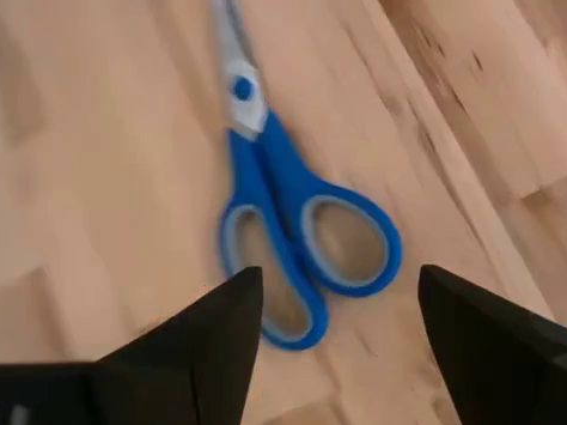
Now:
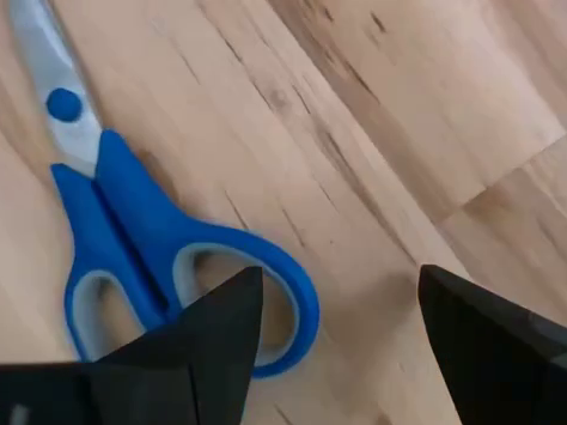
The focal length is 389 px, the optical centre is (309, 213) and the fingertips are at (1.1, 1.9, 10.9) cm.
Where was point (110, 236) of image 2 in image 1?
[261, 182]
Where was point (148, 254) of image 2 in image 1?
[286, 198]
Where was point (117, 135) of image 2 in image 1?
[275, 116]
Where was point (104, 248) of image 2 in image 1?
[255, 189]
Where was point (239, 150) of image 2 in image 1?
[361, 136]
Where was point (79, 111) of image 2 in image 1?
[251, 94]
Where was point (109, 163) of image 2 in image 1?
[269, 132]
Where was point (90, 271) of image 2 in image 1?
[243, 204]
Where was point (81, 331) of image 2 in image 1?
[229, 244]
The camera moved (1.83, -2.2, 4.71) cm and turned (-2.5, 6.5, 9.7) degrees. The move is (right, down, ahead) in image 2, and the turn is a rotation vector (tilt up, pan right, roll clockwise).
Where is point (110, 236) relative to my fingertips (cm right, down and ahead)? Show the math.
Match in image 1: (261, 182)
Lens distortion: small
Corrected for the turn = (261, 182) rotated by (2.5, -6.5, -9.7) degrees = (209, 177)
Disparity in x = 209 - 110 = 99 px
Pixels from centre = 209 - 309 = -100 px
Depth = (focal length * move right - pixels from centre * move ahead) / disparity = (389 * 1.83 - (-100) * 4.71) / 99 = (711.87 - (-471)) / 99 = 1182.87 / 99 = 11.9 cm
Right of the camera = (x - centre x) * depth / focal length = (110 - 309) * 11.9 / 389 = -6.1 cm
Down from the camera = (y - centre y) * depth / focal length = (236 - 213) * 11.9 / 389 = 0.7 cm
Offset = (right, down, depth) - fingertips = (-6.1, 0.7, 11.9) - (1.1, 1.9, 10.9) = (-7.2, -1.2, 1.0) cm
Between the fingers? no
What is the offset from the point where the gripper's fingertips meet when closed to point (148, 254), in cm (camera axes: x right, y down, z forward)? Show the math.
Match in image 1: (286, 198)
Lens distortion: small
Corrected for the turn = (286, 198) rotated by (2.5, -6.5, -9.7) degrees = (238, 189)
Disparity in x = 238 - 148 = 90 px
Pixels from centre = 238 - 309 = -71 px
Depth = (focal length * move right - pixels from centre * move ahead) / disparity = (389 * 1.83 - (-71) * 4.71) / 90 = (711.87 - (-334.41)) / 90 = 1046.28 / 90 = 11.6 cm
Right of the camera = (x - centre x) * depth / focal length = (148 - 309) * 11.6 / 389 = -4.8 cm
Down from the camera = (y - centre y) * depth / focal length = (254 - 213) * 11.6 / 389 = 1.2 cm
Offset = (right, down, depth) - fingertips = (-4.8, 1.2, 11.6) - (1.1, 1.9, 10.9) = (-5.9, -0.7, 0.7) cm
Between the fingers? no
